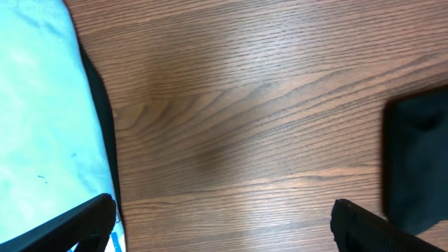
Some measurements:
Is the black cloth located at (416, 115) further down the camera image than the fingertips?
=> no
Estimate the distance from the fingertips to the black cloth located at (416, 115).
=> roughly 29.1 cm
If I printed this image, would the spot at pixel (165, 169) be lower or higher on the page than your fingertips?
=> higher
